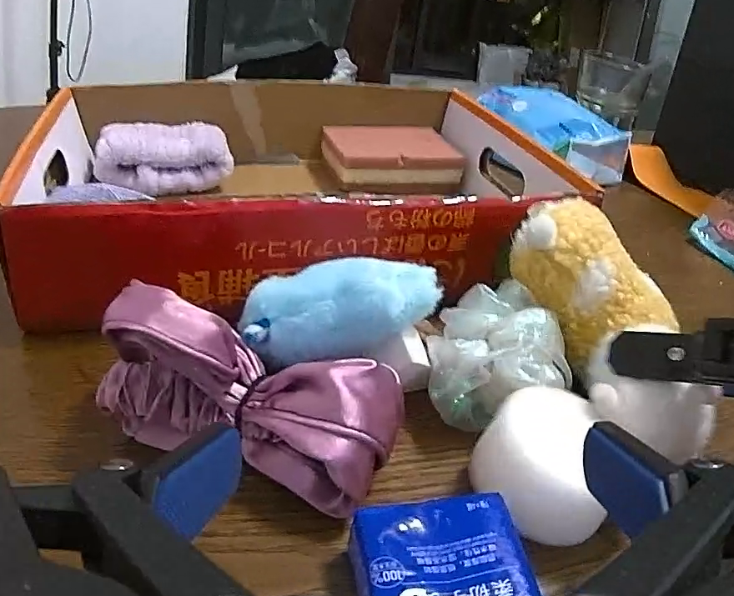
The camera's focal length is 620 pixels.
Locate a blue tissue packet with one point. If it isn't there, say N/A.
(447,552)
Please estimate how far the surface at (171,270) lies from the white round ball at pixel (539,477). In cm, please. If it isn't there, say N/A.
19.2 centimeters
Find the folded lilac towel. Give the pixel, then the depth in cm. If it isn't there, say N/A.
(163,156), 41.6 centimeters
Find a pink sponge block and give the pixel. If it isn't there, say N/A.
(393,156)
